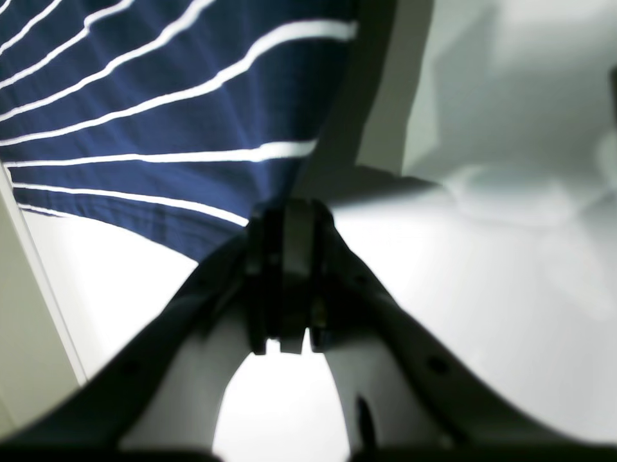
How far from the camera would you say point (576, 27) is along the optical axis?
9.7cm

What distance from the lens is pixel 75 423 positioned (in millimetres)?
47

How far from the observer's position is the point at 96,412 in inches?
1.94

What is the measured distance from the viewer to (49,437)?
4.5 centimetres

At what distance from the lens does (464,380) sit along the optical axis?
5.9 centimetres

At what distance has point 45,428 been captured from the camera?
4.7 cm

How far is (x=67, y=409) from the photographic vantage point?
0.050 metres

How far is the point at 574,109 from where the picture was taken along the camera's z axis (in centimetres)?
10.4

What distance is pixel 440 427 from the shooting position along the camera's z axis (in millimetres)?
51
